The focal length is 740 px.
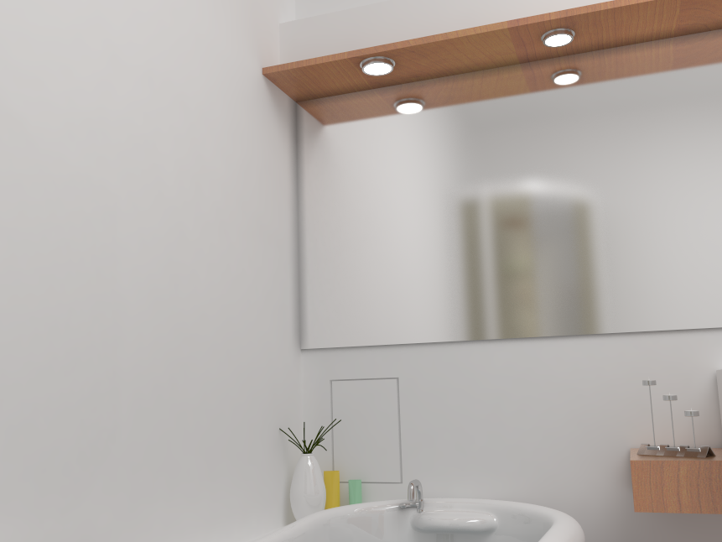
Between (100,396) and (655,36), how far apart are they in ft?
6.13

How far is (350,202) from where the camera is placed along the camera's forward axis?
8.36 ft

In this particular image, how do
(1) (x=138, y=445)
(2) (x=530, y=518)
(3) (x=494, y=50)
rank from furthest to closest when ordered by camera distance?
1. (3) (x=494, y=50)
2. (2) (x=530, y=518)
3. (1) (x=138, y=445)

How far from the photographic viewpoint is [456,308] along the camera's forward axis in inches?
93.4

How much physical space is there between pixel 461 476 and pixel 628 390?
1.86 feet

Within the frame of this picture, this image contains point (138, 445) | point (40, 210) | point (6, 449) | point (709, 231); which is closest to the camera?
point (6, 449)

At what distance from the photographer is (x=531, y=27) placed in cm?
217

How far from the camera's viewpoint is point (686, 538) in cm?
207

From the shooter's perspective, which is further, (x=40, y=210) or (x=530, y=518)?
(x=530, y=518)

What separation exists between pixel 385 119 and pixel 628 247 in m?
0.90

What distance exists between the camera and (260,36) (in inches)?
96.1

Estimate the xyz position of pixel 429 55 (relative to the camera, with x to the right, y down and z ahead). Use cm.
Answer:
(22, -67, 233)

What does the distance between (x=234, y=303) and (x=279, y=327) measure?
298 millimetres

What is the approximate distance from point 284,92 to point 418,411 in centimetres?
118

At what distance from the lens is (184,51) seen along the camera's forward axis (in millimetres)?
1994

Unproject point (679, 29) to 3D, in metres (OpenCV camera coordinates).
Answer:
(0.95, -0.72, 2.21)

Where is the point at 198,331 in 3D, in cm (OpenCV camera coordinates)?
(-42, 16, 194)

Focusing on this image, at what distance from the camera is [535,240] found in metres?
2.32

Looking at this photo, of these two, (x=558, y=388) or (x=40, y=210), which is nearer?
(x=40, y=210)

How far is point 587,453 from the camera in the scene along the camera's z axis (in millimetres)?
2188

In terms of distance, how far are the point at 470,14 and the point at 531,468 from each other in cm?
142

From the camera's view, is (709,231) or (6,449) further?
(709,231)

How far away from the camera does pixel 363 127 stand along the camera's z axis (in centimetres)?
257
